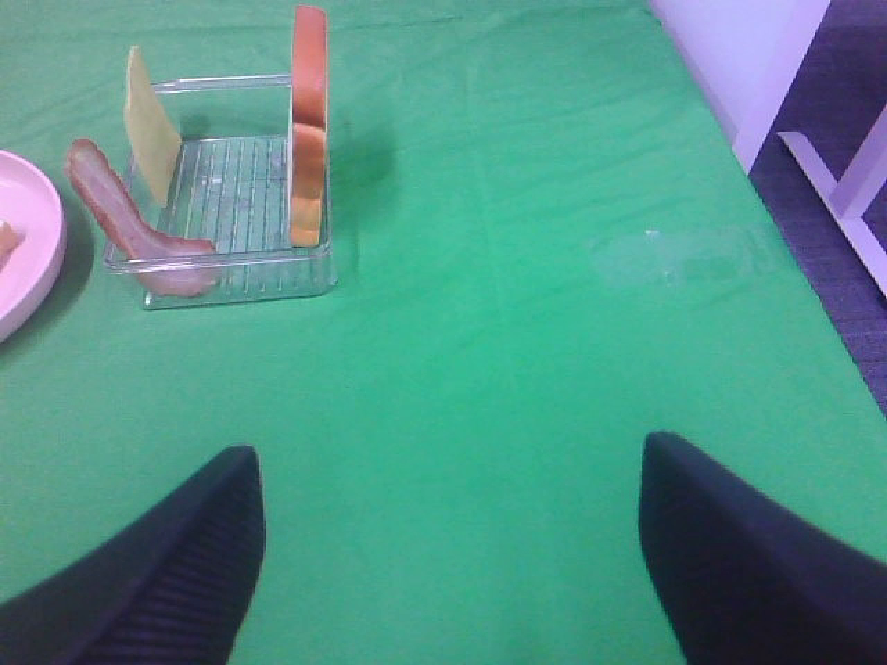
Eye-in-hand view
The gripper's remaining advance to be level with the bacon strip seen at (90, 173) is 12.0 inches.
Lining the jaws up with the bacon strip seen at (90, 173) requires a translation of 7.7 inches left and 0.0 inches up.
